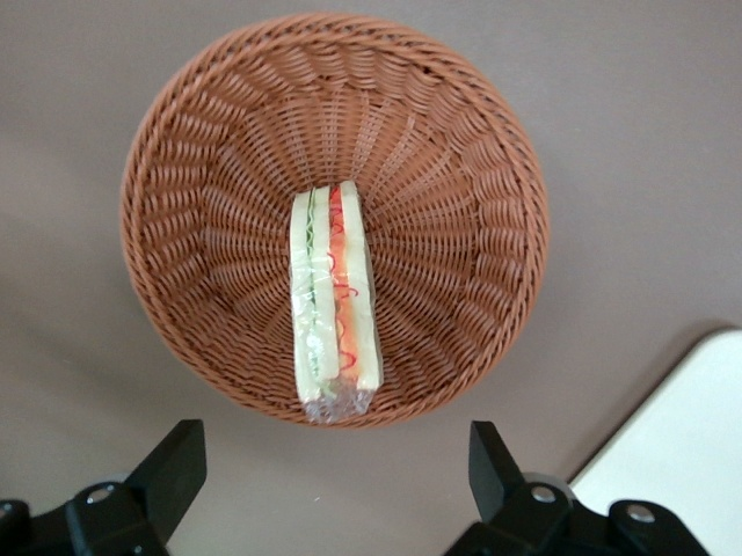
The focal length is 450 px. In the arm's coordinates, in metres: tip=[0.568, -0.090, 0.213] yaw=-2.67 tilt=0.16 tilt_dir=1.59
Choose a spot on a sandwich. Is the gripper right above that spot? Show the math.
Sandwich: pixel (332, 308)
Where the gripper would land: (366, 309)
Gap right in the picture ≈ -0.021 m
Gap up in the picture ≈ 0.002 m
Picture right, in the arm's axes = (cos(yaw), sin(yaw)) = (cos(-2.67), sin(-2.67)) = (-0.891, -0.454)
Picture up, in the arm's axes = (-sin(yaw), cos(yaw)) = (0.454, -0.891)
Move = gap right × picture right + gap up × picture up = -0.021 × (-0.891, -0.454) + 0.002 × (0.454, -0.891) = (0.020, 0.008) m
Goal = tip + move = (0.568, -0.090) + (0.020, 0.008) = (0.588, -0.082) m
Distance to move = √(0.020² + 0.008²) = 0.022 m
Lined up (within 0.02 m)? 0.022 ≥ 0.02, so no
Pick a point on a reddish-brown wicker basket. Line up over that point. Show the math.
Reddish-brown wicker basket: pixel (464, 174)
Where the gripper would land: (366, 309)
Gap right in the picture ≈ 0.067 m
Gap up in the picture ≈ 0.075 m
Picture right, in the arm's axes = (cos(yaw), sin(yaw)) = (cos(-2.67), sin(-2.67)) = (-0.891, -0.454)
Picture up, in the arm's axes = (-sin(yaw), cos(yaw)) = (0.454, -0.891)
Move = gap right × picture right + gap up × picture up = 0.067 × (-0.891, -0.454) + 0.075 × (0.454, -0.891) = (-0.026, -0.097) m
Goal = tip + move = (0.568, -0.090) + (-0.026, -0.097) = (0.542, -0.187) m
Distance to move = √((-0.026)² + (-0.097)²) = 0.100 m
Lined up already (within 0.02 m)? 0.100 ≥ 0.02, so no
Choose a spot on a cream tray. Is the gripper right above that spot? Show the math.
Cream tray: pixel (684, 462)
Where the gripper would land: (366, 309)
Gap right in the picture ≈ 0.284 m
Gap up in the picture ≈ -0.187 m
Picture right, in the arm's axes = (cos(yaw), sin(yaw)) = (cos(-2.67), sin(-2.67)) = (-0.891, -0.454)
Picture up, in the arm's axes = (-sin(yaw), cos(yaw)) = (0.454, -0.891)
Move = gap right × picture right + gap up × picture up = 0.284 × (-0.891, -0.454) + (-0.187) × (0.454, -0.891) = (-0.338, 0.038) m
Goal = tip + move = (0.568, -0.090) + (-0.338, 0.038) = (0.230, -0.052) m
Distance to move = √((-0.338)² + 0.038²) = 0.340 m
Lined up (within 0.02 m)? 0.340 ≥ 0.02, so no
